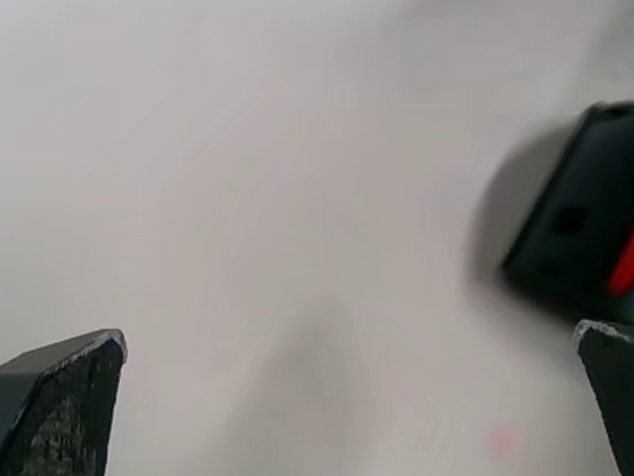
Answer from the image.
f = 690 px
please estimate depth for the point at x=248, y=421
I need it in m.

0.170

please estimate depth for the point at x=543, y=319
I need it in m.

0.203

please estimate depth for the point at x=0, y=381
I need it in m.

0.071

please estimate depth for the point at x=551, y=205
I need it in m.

0.203

